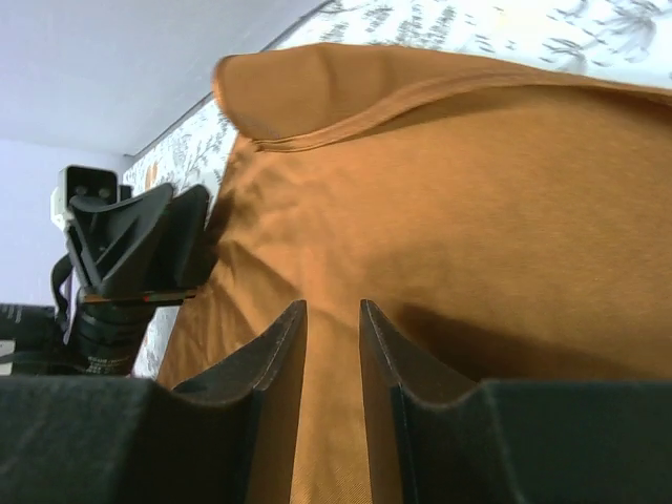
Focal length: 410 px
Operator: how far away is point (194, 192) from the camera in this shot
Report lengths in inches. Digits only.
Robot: 10.6
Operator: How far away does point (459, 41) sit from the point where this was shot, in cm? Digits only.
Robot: 13.3
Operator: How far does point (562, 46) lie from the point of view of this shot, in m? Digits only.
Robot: 0.106
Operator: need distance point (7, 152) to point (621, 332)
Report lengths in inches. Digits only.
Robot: 33.8
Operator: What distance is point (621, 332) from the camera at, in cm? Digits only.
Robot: 9.2
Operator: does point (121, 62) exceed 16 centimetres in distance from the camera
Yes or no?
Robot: yes
